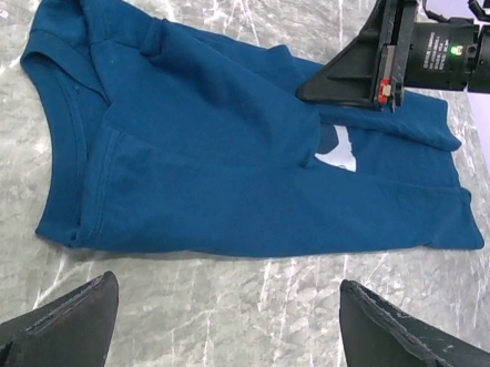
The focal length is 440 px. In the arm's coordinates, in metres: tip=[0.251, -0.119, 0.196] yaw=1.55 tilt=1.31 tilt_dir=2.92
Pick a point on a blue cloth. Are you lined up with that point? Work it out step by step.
Blue cloth: pixel (187, 146)
Where the gripper would land if it went straight down: (68, 338)
Offset right in the picture: about 0.069 m
Offset up in the picture: about 0.165 m
Picture right, in the arm's axes = (cos(yaw), sin(yaw)) = (cos(1.55), sin(1.55)) = (0.021, 1.000)
Picture up, in the arm's axes = (-sin(yaw), cos(yaw)) = (-1.000, 0.021)
Move = offset right * picture right + offset up * picture up = 0.069 * (0.021, 1.000) + 0.165 * (-1.000, 0.021) = (-0.164, 0.072) m
Goal = tip + move = (0.251, -0.119) + (-0.164, 0.072) = (0.087, -0.047) m
Length of the move = sqrt((-0.164)^2 + 0.072^2) = 0.179 m
Lined up (within 0.02 m)? 0.179 >= 0.02, so no
